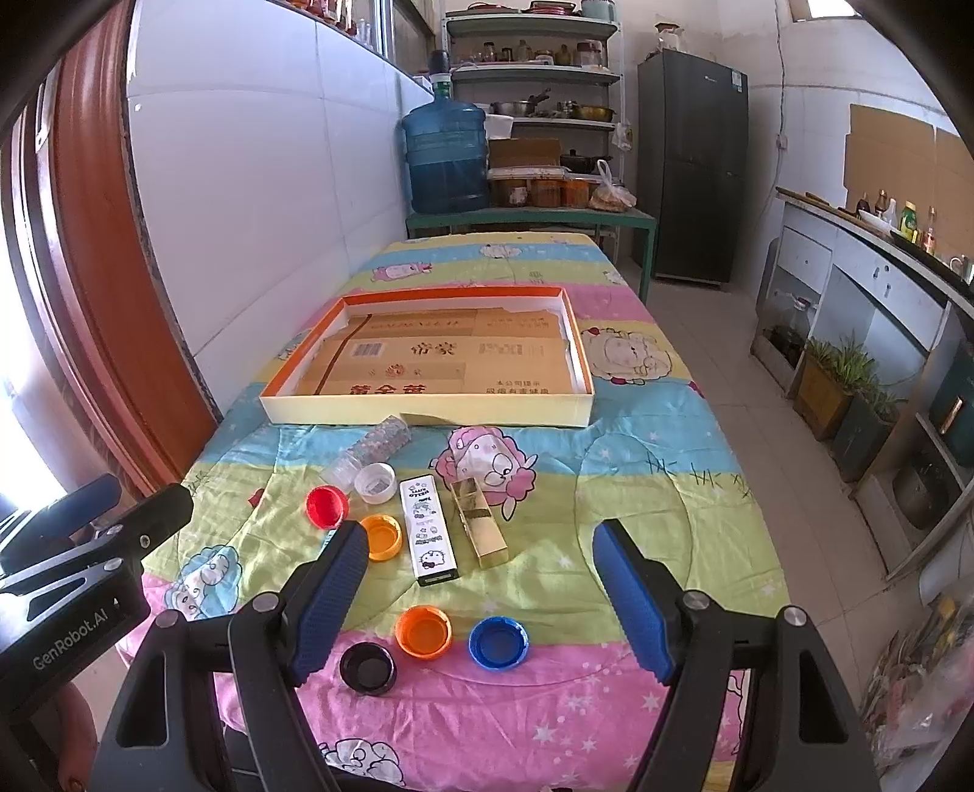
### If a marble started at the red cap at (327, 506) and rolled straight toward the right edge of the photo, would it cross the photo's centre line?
yes

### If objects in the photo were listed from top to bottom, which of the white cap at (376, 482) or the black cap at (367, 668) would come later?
the black cap

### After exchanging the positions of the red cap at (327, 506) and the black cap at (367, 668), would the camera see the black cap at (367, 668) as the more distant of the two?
yes

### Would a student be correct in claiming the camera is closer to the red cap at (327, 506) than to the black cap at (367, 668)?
no

